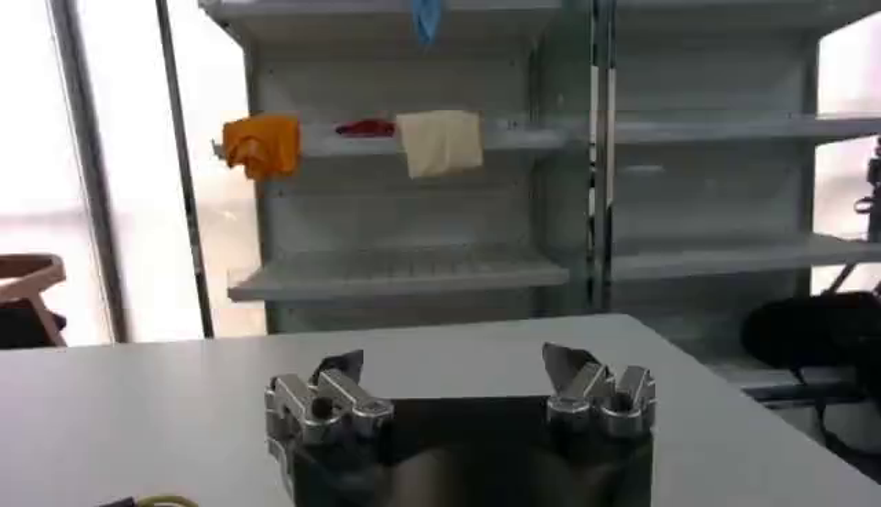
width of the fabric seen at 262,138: 19 cm.
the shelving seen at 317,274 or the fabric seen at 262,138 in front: The fabric.
